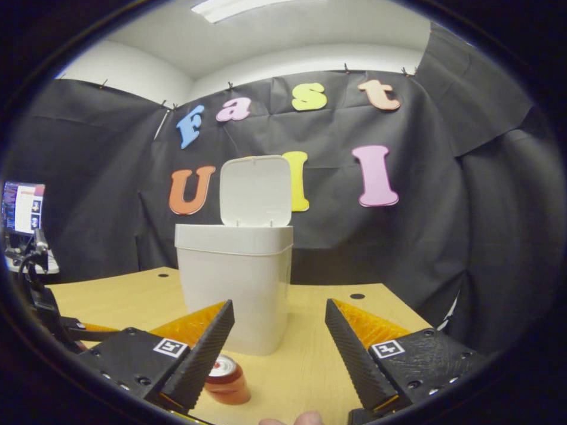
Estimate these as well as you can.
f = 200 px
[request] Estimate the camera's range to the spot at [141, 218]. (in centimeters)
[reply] 100.9
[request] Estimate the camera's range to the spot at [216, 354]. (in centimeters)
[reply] 8.2
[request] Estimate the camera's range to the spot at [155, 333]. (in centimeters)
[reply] 7.0
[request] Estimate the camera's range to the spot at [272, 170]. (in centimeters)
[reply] 46.0
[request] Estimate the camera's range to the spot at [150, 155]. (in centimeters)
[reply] 110.1
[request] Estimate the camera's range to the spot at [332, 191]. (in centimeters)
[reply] 76.2
